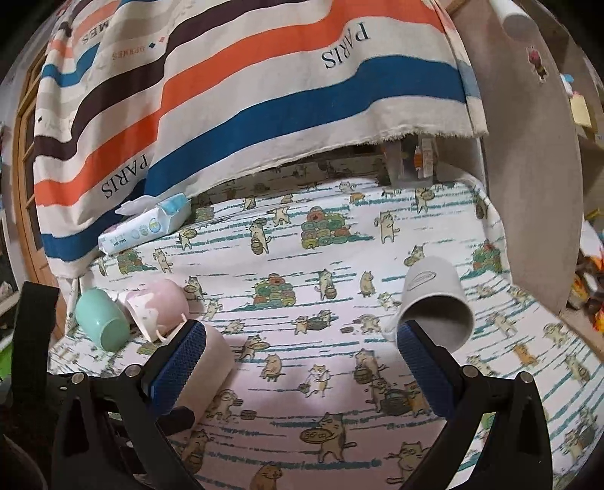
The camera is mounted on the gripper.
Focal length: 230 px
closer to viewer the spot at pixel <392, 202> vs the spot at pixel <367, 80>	The spot at pixel <367, 80>.
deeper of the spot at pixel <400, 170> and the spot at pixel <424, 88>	The spot at pixel <400, 170>.
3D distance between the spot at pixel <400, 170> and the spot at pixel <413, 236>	4.2 in.
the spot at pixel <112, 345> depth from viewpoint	10.9 in.
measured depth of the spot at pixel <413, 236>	13.5 in.
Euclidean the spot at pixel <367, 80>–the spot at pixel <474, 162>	9.7 in.
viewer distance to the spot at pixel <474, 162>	12.3 in.
